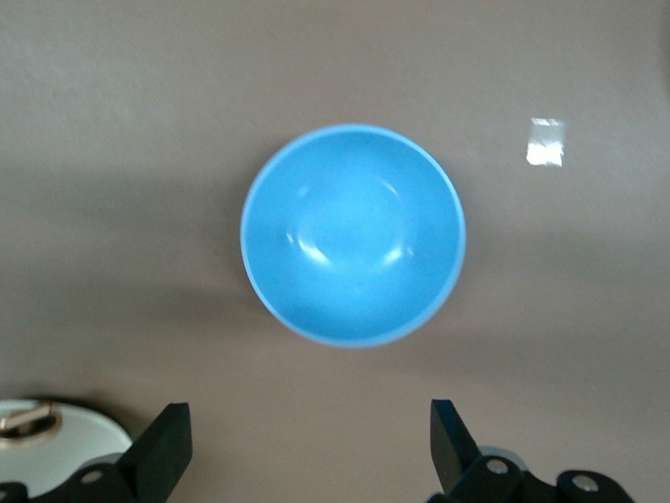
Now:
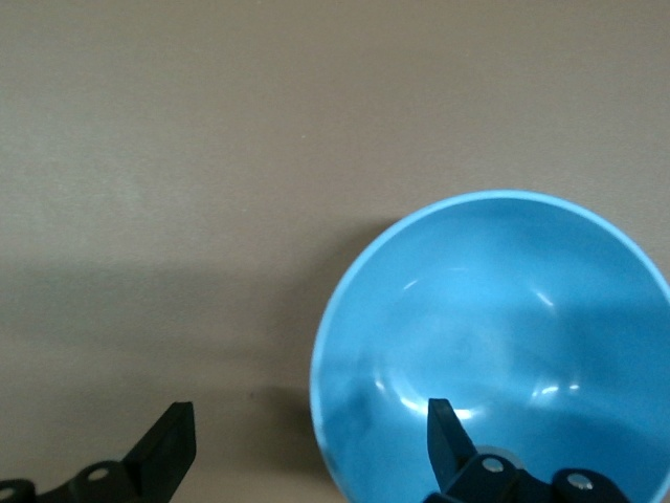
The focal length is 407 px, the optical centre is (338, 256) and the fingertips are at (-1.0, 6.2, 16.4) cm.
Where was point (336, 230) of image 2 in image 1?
[267, 143]
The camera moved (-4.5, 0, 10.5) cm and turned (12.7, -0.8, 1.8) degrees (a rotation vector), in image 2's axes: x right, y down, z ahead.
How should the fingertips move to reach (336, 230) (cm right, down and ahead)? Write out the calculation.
In image 1: (267, 143)
Lens distortion: small
Without the rotation = (267, 143) rotated by (-12.7, 0.8, -1.8) degrees = (273, 238)
Parallax in x = 273 - 336 = -63 px
Pixels from centre = 273 - 338 = -65 px
Depth = (focal length * move right - pixels from centre * move ahead) / parallax = (407 * (-4.5) - (-65) * 10.5) / (-63) = (-1831.5 - (-682.5)) / (-63) = -1149 / (-63) = 18.2 cm
Right of the camera = (x - centre x) * depth / focal length = (336 - 338) * 18.2 / 407 = -0.1 cm
Down from the camera = (y - centre y) * depth / focal length = (230 - 256) * 18.2 / 407 = -1.2 cm
From the fingertips = (right, down, depth) - fingertips = (-0.1, -1.2, 18.2) - (-1.0, 6.2, 16.4) = (0.9, -7.4, 1.8) cm
Between the fingers? no
